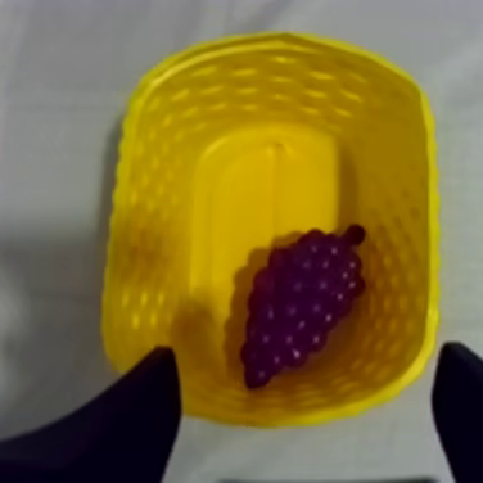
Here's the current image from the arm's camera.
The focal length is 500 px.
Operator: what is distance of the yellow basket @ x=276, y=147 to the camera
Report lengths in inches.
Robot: I'd say 15.5 in.
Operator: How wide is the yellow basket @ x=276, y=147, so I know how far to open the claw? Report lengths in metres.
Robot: roughly 0.189 m
